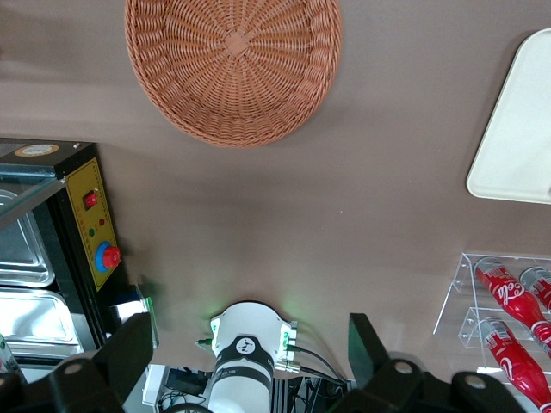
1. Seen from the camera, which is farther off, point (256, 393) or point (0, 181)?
Farther: point (256, 393)
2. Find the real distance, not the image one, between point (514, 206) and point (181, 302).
About 711 mm apart.
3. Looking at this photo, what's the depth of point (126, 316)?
688 mm.
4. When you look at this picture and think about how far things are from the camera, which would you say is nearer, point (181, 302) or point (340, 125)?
It's point (340, 125).
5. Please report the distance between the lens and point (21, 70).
Roughly 537 mm from the viewpoint.
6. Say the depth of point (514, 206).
Depth: 608 mm.
